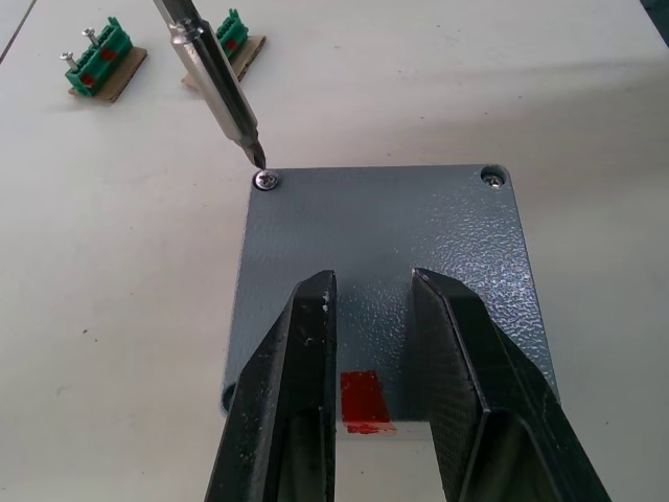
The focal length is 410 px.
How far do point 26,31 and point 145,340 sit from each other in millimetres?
262

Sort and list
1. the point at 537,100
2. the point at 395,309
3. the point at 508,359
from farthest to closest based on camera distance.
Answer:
the point at 537,100
the point at 395,309
the point at 508,359

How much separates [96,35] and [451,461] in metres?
0.336

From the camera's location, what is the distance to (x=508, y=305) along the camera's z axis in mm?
100

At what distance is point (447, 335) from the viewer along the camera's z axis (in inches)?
2.77

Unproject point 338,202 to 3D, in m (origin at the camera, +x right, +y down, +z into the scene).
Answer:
(0.001, -0.014, 0.116)

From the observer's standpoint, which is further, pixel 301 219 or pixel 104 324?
pixel 104 324

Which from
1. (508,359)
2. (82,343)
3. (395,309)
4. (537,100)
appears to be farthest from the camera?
(537,100)

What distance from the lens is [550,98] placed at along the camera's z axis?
222 mm

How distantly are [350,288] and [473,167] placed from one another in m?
0.051

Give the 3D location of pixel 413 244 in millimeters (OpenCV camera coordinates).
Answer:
(21, -2, 110)

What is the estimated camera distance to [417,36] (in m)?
0.255

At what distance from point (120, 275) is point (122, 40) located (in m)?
0.148

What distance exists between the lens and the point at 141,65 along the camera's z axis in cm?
26.2

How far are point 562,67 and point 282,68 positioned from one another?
0.163 m

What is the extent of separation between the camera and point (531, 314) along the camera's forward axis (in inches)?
3.95

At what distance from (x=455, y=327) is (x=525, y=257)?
1.96 inches

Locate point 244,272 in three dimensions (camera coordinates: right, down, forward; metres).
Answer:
(-0.023, 0.005, 0.108)

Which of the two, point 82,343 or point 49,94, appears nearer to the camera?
point 82,343

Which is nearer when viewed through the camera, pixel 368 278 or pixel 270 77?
pixel 368 278

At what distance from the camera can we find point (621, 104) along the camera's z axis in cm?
21.6

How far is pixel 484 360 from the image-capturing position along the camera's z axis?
6.4 centimetres

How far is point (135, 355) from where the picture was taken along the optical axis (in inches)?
6.58
